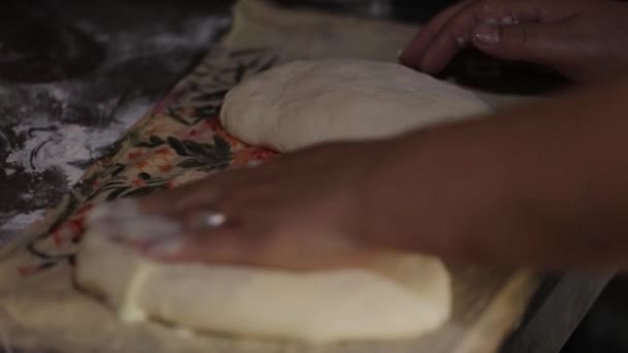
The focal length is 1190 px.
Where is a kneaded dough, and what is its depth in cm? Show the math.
Pixel: (270, 294)
Endpoints: (74, 279), (449, 310)
Apparent size = √((449 − 74)² + (310 − 279)²) = 376 px
Actual size ≈ 24.0 cm
Depth = focal length × actual size ÷ apparent size = 1190 × 24.0 ÷ 376 = 76.0 cm
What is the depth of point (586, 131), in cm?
70.2
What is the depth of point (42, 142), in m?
0.988
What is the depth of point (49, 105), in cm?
105.0
